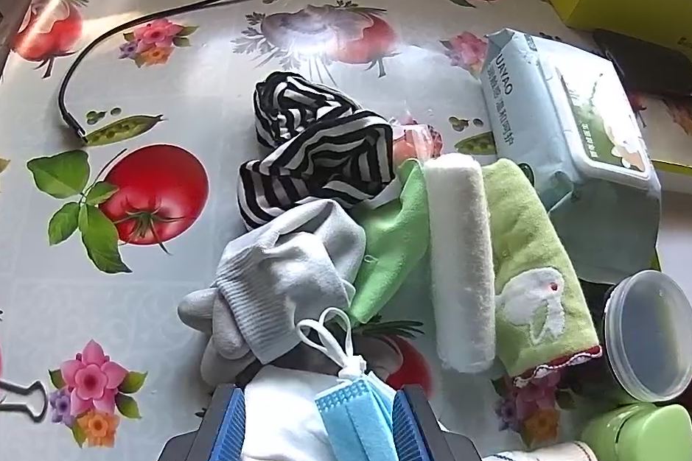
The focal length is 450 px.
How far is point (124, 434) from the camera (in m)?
0.215
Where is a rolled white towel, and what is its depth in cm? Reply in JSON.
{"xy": [462, 260], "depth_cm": 19.5}
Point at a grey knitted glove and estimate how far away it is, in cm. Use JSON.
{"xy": [278, 282], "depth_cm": 19.8}
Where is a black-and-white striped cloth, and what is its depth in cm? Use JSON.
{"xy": [318, 149], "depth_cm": 22.9}
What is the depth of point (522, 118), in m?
0.241
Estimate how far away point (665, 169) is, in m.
0.260
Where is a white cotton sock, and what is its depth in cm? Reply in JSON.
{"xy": [292, 451], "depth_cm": 18.5}
